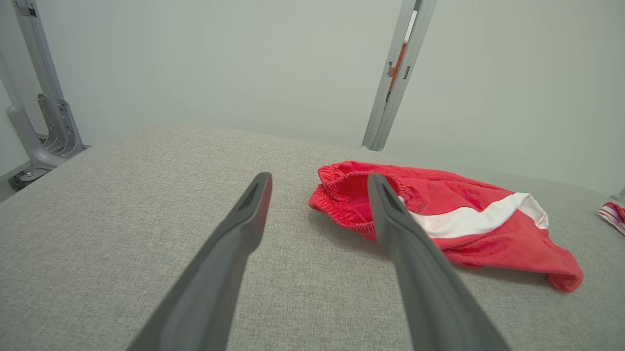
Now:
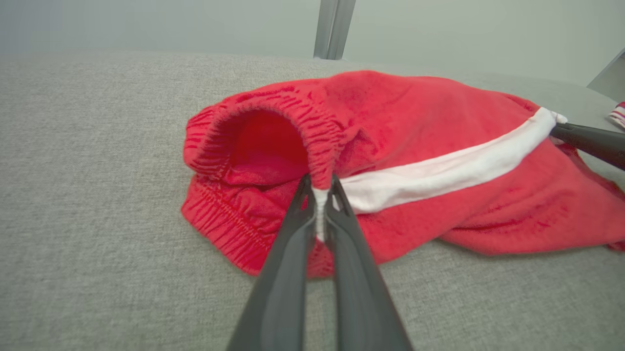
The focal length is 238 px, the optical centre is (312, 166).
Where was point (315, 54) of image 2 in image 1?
[362, 146]
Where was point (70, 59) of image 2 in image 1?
[229, 134]
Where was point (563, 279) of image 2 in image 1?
[509, 293]
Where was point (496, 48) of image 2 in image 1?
[516, 154]
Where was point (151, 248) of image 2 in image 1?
[287, 227]
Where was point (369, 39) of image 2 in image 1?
[405, 138]
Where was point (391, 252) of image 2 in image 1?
hidden
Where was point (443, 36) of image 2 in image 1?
[467, 141]
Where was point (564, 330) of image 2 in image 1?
[504, 316]
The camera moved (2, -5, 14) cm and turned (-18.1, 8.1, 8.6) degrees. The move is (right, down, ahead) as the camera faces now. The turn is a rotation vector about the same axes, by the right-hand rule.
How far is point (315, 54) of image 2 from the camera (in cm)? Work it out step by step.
Same point in image 1: (362, 146)
Lens distortion: small
Without the rotation = (362, 146) rotated by (18.1, -8.1, -8.6) degrees = (321, 61)
Shift in y = 61 − 54 = 7 px, too small to triangulate
Depth ≈ 57.7 cm
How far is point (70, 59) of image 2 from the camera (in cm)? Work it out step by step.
Same point in image 1: (229, 134)
Lens distortion: too large to triangulate
Depth ≈ 22.1 cm
